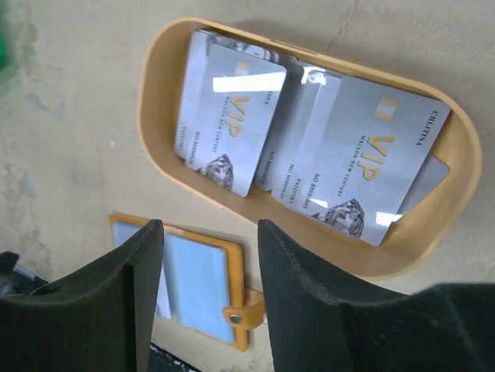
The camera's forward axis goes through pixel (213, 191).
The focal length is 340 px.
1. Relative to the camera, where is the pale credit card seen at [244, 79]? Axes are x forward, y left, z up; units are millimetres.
(201, -19, 67)
